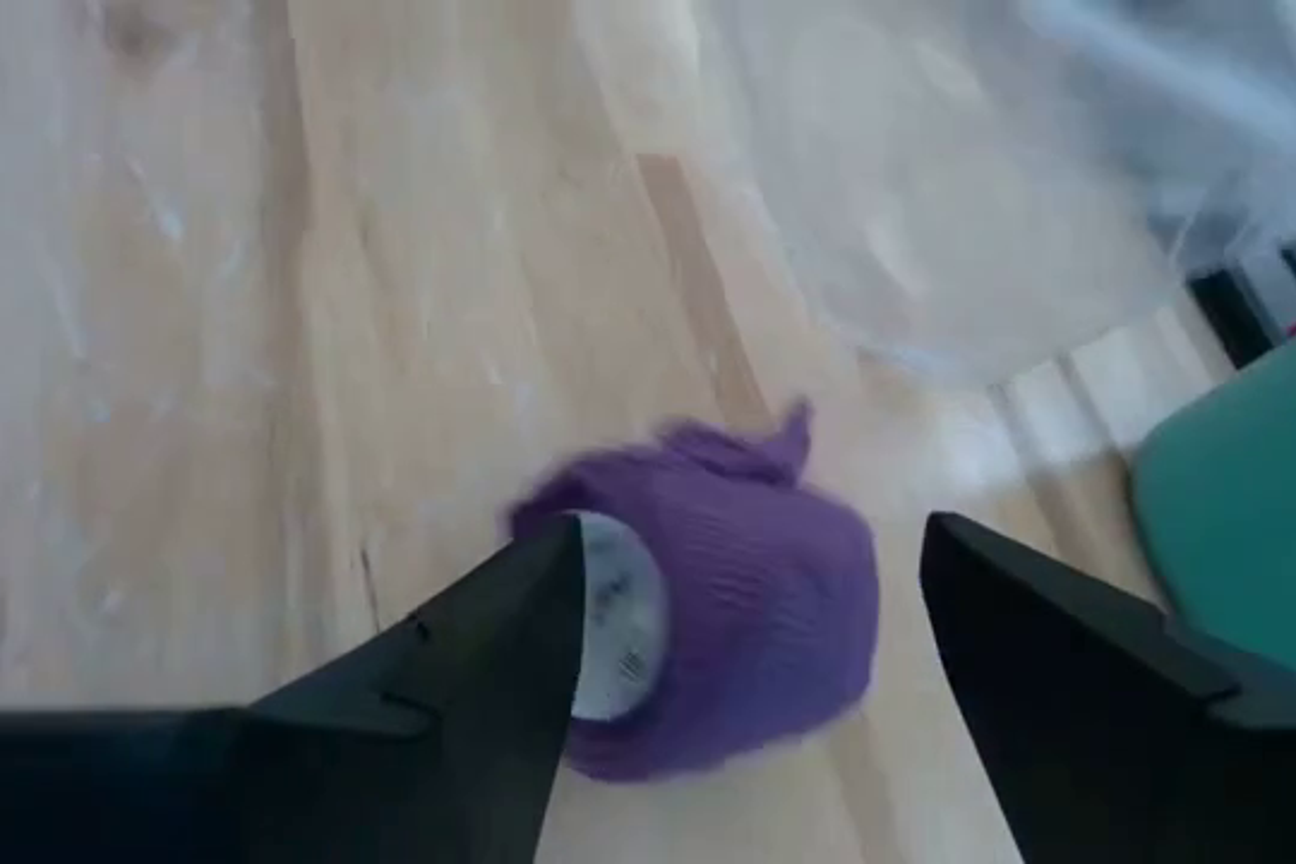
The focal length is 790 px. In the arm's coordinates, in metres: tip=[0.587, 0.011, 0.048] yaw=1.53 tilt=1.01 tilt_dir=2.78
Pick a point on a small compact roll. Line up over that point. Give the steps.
Small compact roll: at (723, 618)
Spot straight below the gripper: (747, 572)
Offset right in the picture ≈ -0.003 m
Offset up in the picture ≈ -0.006 m
Picture right, in the arm's axes = (cos(yaw), sin(yaw)) = (cos(1.53), sin(1.53)) = (0.041, 0.999)
Picture up, in the arm's axes = (-sin(yaw), cos(yaw)) = (-0.999, 0.041)
Move = offset right · picture right + offset up · picture up = -0.003 · (0.041, 0.999) + (-0.006) · (-0.999, 0.041) = (0.006, -0.003) m
Goal = tip + move = (0.587, 0.011) + (0.006, -0.003) = (0.593, 0.008) m
Distance to move = √(0.006² + (-0.003)²) = 0.007 m
Already lined up (within 0.02 m)? 0.007 < 0.02, so yes
